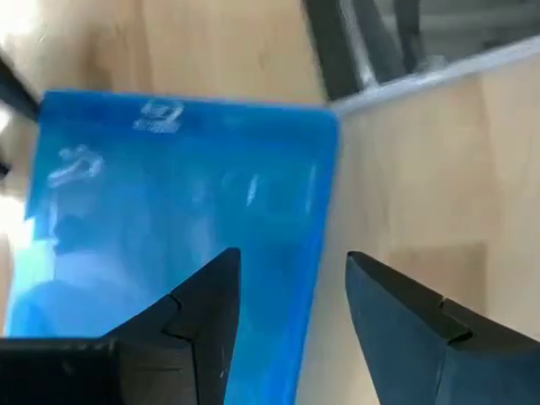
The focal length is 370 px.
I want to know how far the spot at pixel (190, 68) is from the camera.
17 cm

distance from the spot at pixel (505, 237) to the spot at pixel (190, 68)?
14 cm

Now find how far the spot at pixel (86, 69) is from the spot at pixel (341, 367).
18 cm

